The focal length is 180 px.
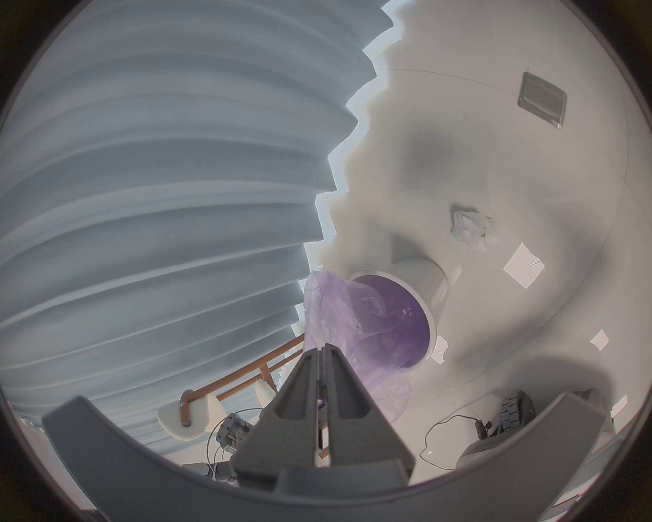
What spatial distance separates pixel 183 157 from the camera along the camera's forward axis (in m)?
0.275

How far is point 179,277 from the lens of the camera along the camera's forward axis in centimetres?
46.0

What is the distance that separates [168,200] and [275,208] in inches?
12.77

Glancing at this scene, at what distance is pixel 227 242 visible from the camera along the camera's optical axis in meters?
0.452

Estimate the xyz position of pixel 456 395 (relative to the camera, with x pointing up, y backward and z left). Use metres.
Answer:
(-0.447, -0.414, -0.447)

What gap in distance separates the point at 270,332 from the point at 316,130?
933 millimetres

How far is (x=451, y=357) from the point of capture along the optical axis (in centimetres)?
42.6

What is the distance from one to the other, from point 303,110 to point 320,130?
9.8cm

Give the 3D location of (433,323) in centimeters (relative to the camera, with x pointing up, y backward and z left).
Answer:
(-9.6, -24.7, -17.5)

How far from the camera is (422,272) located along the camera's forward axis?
0.356 meters

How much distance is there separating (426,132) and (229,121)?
18.95 inches

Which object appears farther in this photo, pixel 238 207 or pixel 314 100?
pixel 238 207

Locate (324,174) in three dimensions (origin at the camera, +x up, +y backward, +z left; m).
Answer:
(0.297, -0.556, 0.002)

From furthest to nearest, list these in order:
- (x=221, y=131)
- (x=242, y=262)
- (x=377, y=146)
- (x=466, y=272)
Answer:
(x=242, y=262) → (x=377, y=146) → (x=466, y=272) → (x=221, y=131)

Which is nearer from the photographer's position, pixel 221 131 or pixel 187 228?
pixel 221 131

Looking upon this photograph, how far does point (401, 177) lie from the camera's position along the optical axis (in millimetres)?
439

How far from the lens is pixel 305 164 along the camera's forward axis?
19.93 inches

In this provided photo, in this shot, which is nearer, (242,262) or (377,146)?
(377,146)

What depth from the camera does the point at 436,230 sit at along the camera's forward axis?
0.407 metres

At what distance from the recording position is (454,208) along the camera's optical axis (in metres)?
0.361

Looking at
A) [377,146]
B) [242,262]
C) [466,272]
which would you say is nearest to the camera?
[466,272]

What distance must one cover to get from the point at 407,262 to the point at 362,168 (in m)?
0.328
